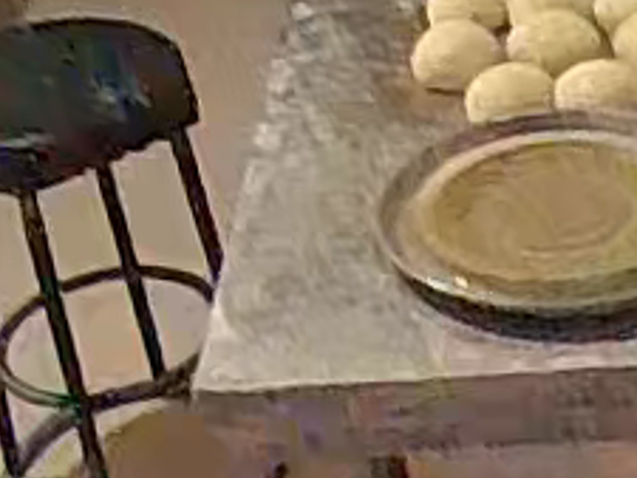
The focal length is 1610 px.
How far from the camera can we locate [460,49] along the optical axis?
1227 mm

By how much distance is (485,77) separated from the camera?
1.171 m

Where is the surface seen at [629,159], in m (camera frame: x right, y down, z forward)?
(0.208, -0.053, 1.068)

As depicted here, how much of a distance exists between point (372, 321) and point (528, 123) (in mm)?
221

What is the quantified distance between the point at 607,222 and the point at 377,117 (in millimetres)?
240

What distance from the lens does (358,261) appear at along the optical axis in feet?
3.368

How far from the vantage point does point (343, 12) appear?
51.58 inches

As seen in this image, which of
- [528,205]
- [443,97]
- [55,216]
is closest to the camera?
[528,205]

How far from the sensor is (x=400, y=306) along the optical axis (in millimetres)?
977

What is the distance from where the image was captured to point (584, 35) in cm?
120.9

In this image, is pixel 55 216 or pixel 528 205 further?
pixel 55 216

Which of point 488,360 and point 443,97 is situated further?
point 443,97

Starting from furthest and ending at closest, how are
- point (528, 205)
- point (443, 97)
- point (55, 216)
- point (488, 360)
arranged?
1. point (55, 216)
2. point (443, 97)
3. point (528, 205)
4. point (488, 360)

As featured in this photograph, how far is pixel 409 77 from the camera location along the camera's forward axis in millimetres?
1240

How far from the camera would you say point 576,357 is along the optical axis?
929 millimetres

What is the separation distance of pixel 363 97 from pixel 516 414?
1.144 feet

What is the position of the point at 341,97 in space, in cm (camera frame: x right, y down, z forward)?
(1.7, -10.7, 122.5)

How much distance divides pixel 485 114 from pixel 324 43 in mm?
181

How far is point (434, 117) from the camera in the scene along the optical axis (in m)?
1.185

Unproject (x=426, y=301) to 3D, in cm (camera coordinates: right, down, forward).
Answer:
(6.5, 3.8, 97.9)

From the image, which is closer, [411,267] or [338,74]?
[411,267]

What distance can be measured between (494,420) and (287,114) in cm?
35.2

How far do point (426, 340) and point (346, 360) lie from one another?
5.0 centimetres
